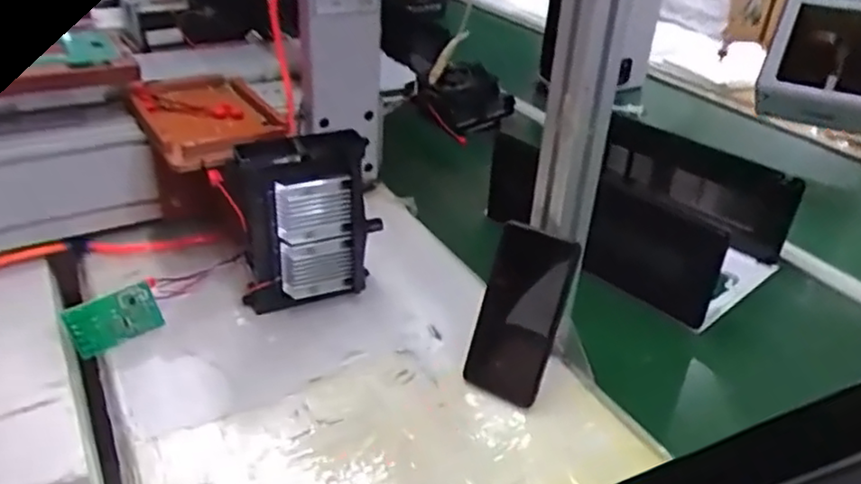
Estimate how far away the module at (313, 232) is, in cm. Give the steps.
Edge pixels: (294, 136), (318, 299)
Physical size ~ 17.4 cm
Apparent size = sqrt((318 - 294)**2 + (299 - 136)**2) = 165 px
Focal length ~ 670 px
Depth = focal length * physical size / apparent size = 670 * 17.4 / 165 = 70.7 cm
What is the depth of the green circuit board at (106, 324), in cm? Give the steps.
Edge pixels: (70, 337), (156, 300)
Physical size ~ 9.2 cm
Apparent size = sqrt((156 - 70)**2 + (337 - 300)**2) = 94 px
Depth = focal length * physical size / apparent size = 670 * 9.2 / 94 = 65.6 cm
